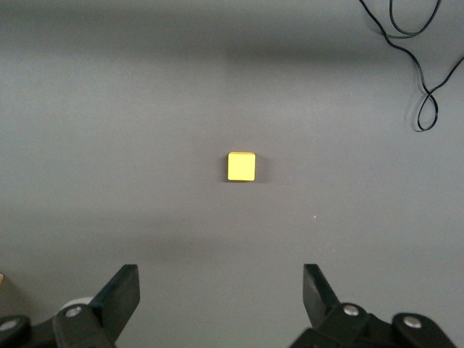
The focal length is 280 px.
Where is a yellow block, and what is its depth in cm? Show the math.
Pixel: (242, 162)
Endpoints: (241, 180), (242, 152)
Size in pixels = sqrt((242 - 241)^2 + (180 - 152)^2) = 28 px
Real size ≈ 5.2 cm
Distance = focal length * real size / size in pixels = 280 * 5.2 / 28 = 52.0 cm
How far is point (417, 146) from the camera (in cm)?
56.7
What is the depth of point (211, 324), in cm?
63.4
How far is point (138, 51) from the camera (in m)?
0.553
